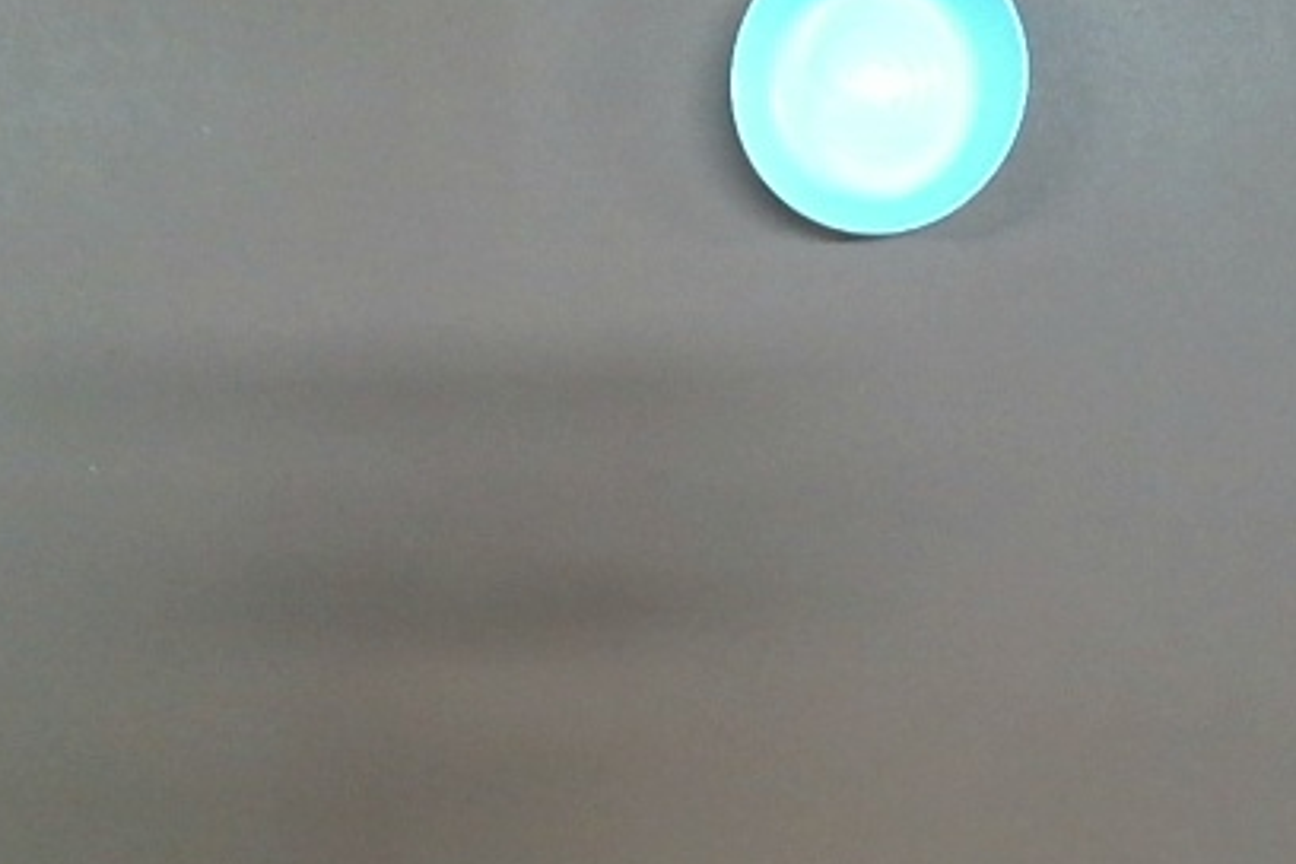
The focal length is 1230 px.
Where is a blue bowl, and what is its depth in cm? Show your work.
Pixel: (884, 46)
Edge pixels: (732, 77), (1027, 77)
Size in the image = 1027 - 732 = 295 px
Actual size ≈ 12.5 cm
Depth = focal length × actual size / size in the image = 1230 × 12.5 / 295 = 52.1 cm
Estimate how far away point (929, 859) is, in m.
0.647
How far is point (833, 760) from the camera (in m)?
0.634
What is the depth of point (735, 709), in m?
0.629
